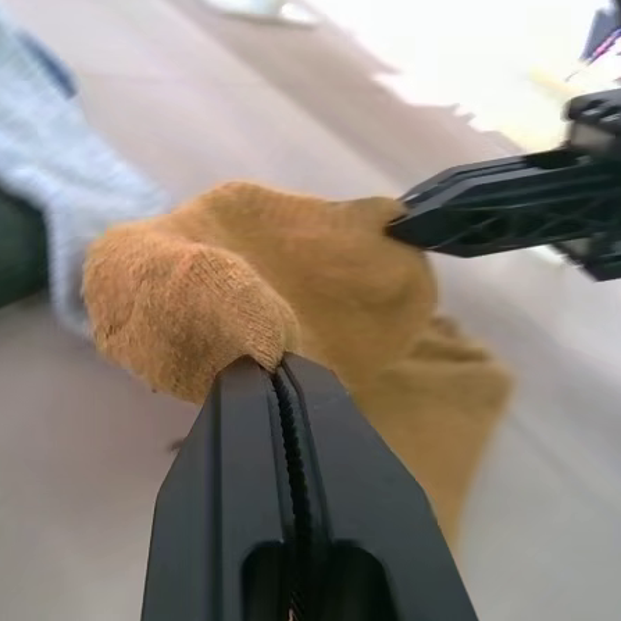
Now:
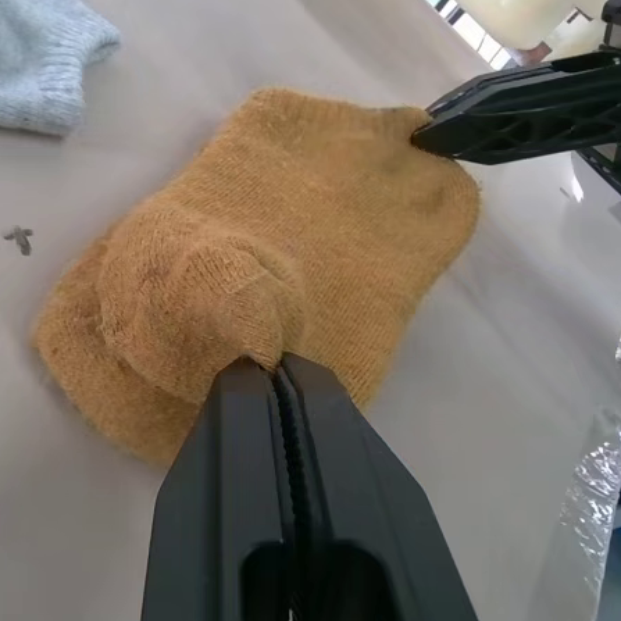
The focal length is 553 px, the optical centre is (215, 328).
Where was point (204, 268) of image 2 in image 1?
moved
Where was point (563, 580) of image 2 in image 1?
out of view
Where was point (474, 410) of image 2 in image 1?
[584, 546]
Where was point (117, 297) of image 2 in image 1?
moved
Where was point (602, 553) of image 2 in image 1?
out of view
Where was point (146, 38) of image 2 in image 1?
hidden
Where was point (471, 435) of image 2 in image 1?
[588, 575]
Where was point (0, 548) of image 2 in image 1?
out of view
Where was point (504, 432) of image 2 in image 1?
[619, 566]
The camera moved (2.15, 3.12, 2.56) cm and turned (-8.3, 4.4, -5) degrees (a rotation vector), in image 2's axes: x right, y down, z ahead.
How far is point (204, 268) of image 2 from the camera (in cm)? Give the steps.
In image 1: it moved, so can't triangulate
Estimated depth ≈ 10.1 cm
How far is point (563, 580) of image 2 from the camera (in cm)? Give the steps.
In image 1: out of view, so can't triangulate
Estimated depth ≈ 16.7 cm
